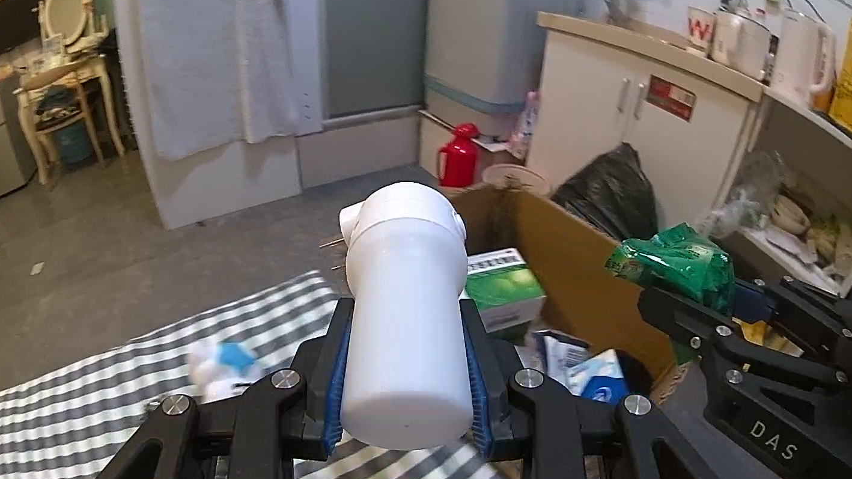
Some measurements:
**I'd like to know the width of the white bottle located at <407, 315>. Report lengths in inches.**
about 1.2 inches

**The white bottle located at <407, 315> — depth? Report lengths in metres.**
about 0.092 metres

